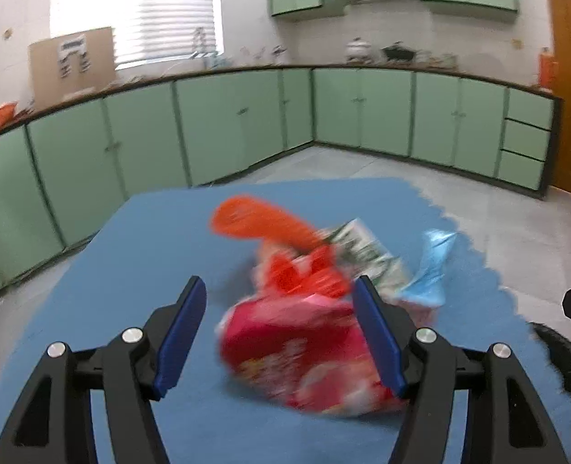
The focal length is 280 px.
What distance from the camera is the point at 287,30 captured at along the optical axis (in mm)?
2391

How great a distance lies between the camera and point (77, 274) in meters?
0.293

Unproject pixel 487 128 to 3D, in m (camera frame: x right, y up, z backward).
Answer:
(1.385, 0.676, -1.442)

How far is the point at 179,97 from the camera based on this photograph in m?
1.352

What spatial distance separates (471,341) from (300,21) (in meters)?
3.199

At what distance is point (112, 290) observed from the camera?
0.271m

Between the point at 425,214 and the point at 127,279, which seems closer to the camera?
the point at 127,279

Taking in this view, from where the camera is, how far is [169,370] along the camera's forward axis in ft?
0.232

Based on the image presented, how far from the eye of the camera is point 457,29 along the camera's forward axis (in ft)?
5.050

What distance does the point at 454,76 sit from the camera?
4.679 ft

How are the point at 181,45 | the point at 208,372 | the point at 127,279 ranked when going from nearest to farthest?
the point at 208,372
the point at 127,279
the point at 181,45

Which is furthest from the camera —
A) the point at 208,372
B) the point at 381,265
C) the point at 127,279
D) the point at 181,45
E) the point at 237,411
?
the point at 181,45

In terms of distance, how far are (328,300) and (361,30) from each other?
111.13 inches

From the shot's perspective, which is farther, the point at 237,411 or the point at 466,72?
the point at 466,72

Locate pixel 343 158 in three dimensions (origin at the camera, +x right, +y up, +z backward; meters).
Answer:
(0.460, 0.583, -2.142)

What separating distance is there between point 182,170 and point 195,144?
17.5 cm

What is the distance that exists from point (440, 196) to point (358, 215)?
1391 millimetres

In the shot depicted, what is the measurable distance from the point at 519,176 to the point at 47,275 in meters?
2.926

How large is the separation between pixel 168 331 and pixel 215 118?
1720mm

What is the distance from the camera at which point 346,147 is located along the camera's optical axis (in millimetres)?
2291

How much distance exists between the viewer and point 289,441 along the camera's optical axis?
0.472 feet

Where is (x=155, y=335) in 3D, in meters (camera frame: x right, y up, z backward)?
(-0.040, -0.033, -0.077)

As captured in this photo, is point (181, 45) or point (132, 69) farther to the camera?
point (181, 45)
